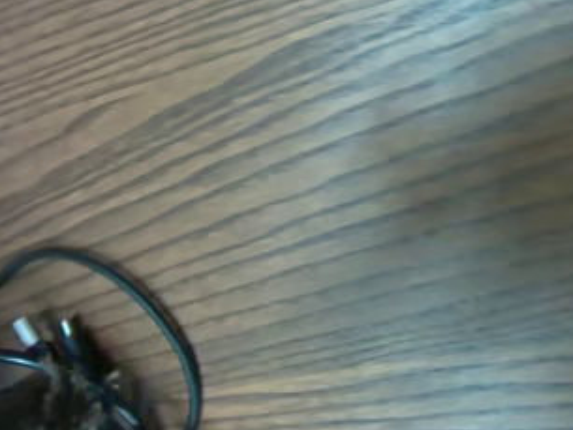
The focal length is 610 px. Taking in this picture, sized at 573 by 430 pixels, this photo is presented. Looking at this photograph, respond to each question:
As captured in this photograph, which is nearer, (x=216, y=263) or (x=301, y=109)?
(x=301, y=109)

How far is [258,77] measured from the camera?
216mm

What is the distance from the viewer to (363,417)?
23.5 centimetres

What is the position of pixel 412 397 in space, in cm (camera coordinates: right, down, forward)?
(4.7, 6.8, 22.6)

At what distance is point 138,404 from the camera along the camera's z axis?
27.2 centimetres

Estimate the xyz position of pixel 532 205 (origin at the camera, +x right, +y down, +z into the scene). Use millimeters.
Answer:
(82, -3, 193)

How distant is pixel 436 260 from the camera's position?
0.21 m

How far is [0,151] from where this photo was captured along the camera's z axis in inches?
10.39

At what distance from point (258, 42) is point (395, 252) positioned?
88 millimetres

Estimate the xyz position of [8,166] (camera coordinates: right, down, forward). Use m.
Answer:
(-0.110, -0.020, 0.265)

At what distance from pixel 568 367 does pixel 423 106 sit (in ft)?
0.34

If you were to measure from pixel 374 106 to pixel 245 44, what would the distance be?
0.167ft

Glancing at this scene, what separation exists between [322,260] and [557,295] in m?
0.08

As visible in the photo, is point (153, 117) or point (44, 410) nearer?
point (44, 410)

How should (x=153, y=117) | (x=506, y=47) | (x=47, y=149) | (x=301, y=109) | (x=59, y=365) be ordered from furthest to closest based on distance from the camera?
(x=59, y=365), (x=47, y=149), (x=153, y=117), (x=301, y=109), (x=506, y=47)

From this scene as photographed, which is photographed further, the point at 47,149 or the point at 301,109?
the point at 47,149

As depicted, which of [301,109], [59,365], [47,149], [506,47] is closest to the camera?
[506,47]

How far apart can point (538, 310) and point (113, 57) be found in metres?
0.18

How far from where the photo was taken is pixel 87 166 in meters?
0.25

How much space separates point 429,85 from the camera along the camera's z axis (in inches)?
7.68

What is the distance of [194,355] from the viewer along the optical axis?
256mm

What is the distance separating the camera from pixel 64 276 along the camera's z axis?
0.27 meters

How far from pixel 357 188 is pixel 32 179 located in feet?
0.44
